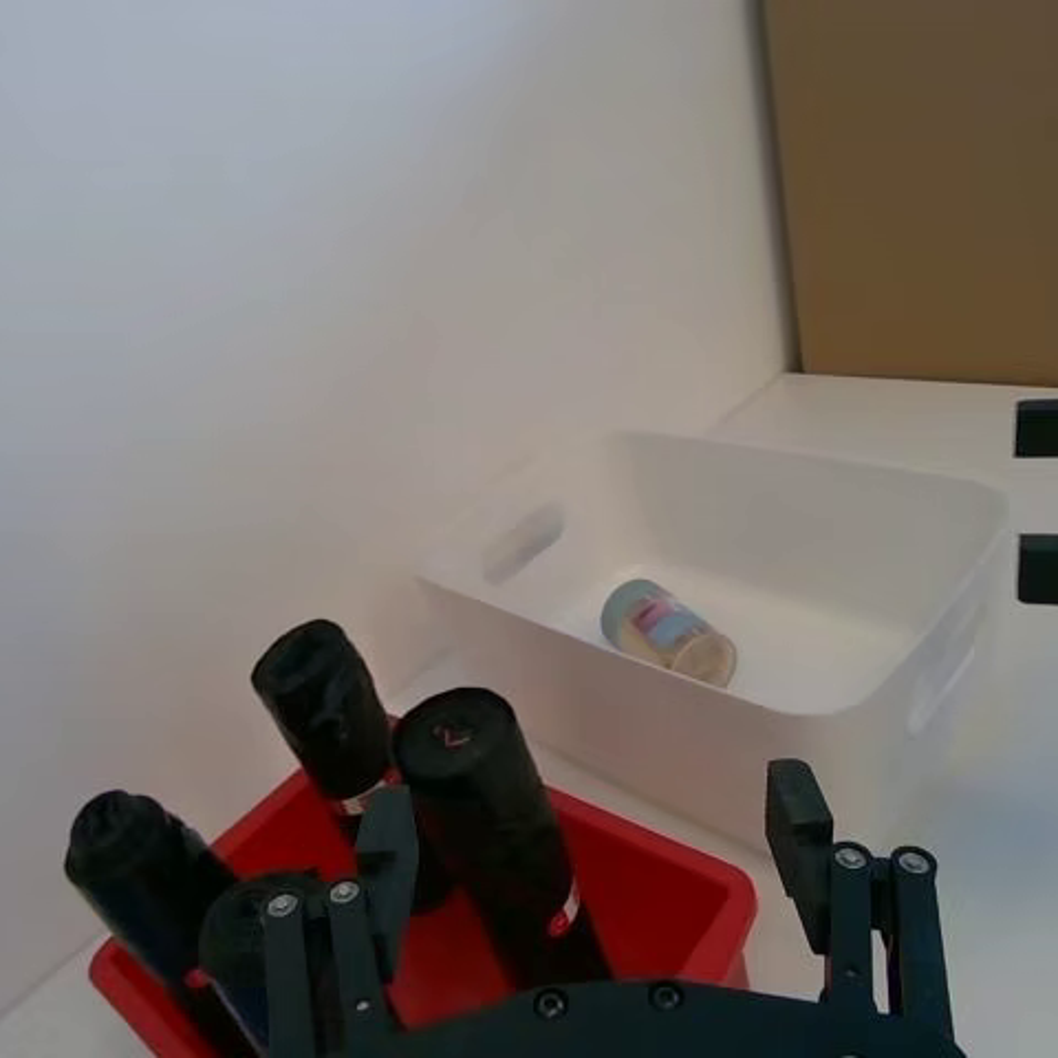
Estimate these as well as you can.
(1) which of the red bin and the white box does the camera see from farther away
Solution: the white box
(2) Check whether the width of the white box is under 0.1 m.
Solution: no
